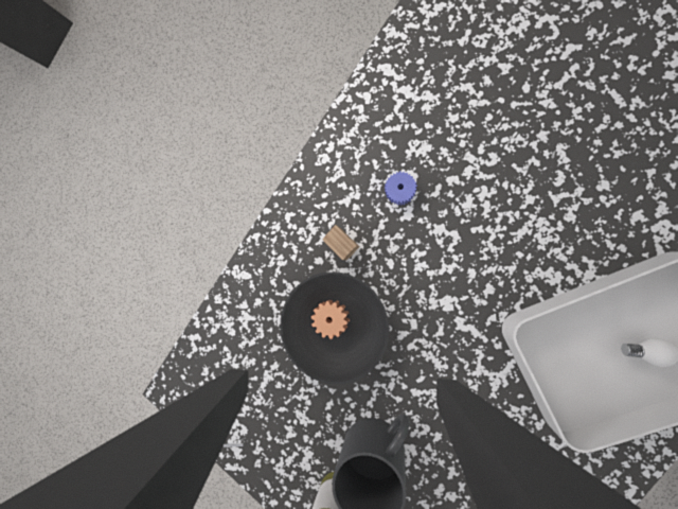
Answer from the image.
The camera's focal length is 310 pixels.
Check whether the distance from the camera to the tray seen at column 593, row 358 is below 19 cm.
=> Nope
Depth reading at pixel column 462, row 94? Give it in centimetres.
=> Roughly 39.7 cm
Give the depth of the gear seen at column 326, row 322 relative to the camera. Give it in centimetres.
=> Roughly 39.8 cm
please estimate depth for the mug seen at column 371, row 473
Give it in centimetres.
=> Roughly 40.2 cm
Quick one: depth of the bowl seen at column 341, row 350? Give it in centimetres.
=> Roughly 41.4 cm
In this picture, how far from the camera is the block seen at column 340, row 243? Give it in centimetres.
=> Roughly 38.5 cm
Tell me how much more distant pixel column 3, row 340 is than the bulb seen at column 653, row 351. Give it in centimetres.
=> Roughly 121.3 cm
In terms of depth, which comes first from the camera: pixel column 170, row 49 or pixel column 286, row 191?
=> Pixel column 286, row 191
